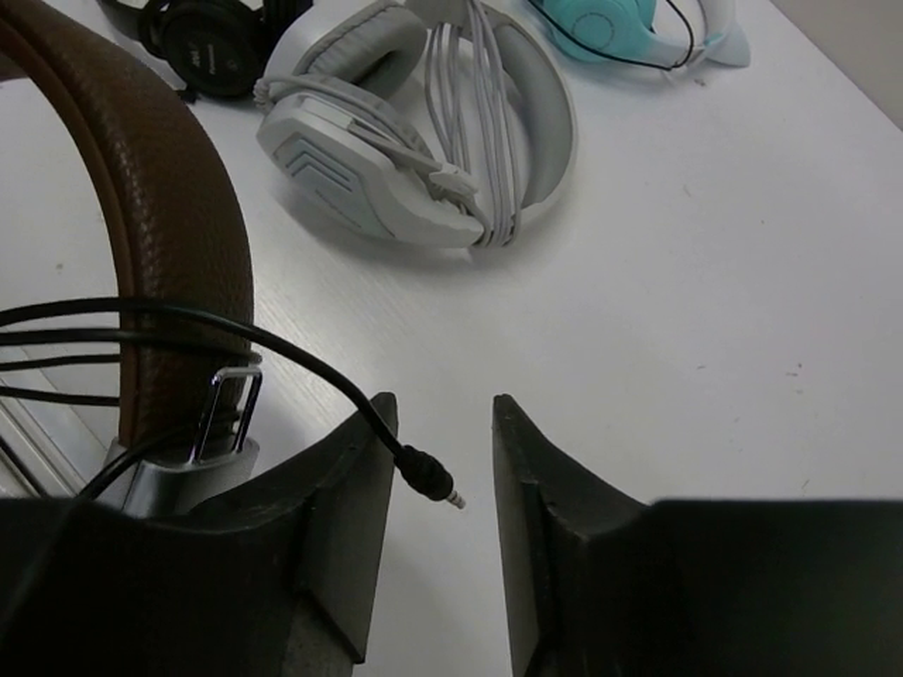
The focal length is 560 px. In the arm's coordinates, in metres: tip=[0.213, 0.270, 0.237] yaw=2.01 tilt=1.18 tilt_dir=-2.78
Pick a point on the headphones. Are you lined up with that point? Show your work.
Headphones: at (361, 162)
Going straight down, the gripper lands at: (396, 465)
Offset right in the image ≈ -0.031 m
Offset up in the image ≈ 0.158 m
Image right, in the arm's axes = (cos(yaw), sin(yaw)) = (cos(2.01), sin(2.01)) = (-0.425, 0.905)
Image up, in the arm's axes = (-sin(yaw), cos(yaw)) = (-0.905, -0.425)
Move = offset right * image right + offset up * image up = -0.031 * (-0.425, 0.905) + 0.158 * (-0.905, -0.425) = (-0.130, -0.095) m
Target = tip + move = (0.213, 0.270) + (-0.130, -0.095) = (0.083, 0.175) m
Distance to move = sqrt((-0.130)^2 + (-0.095)^2) = 0.161 m
Lined up (within 0.02 m)? 0.161 >= 0.02, so no
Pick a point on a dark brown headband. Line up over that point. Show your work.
Dark brown headband: at (155, 168)
Going straight down, the gripper lands at: (396, 465)
Offset right in the image ≈ -0.059 m
Offset up in the image ≈ 0.031 m
Image right, in the arm's axes = (cos(yaw), sin(yaw)) = (cos(2.01), sin(2.01)) = (-0.425, 0.905)
Image up, in the arm's axes = (-sin(yaw), cos(yaw)) = (-0.905, -0.425)
Move = offset right * image right + offset up * image up = -0.059 * (-0.425, 0.905) + 0.031 * (-0.905, -0.425) = (-0.003, -0.067) m
Target = tip + move = (0.213, 0.270) + (-0.003, -0.067) = (0.210, 0.203) m
Distance to move = sqrt((-0.003)^2 + (-0.067)^2) = 0.067 m
Lined up already (within 0.02 m)? 0.067 >= 0.02, so no
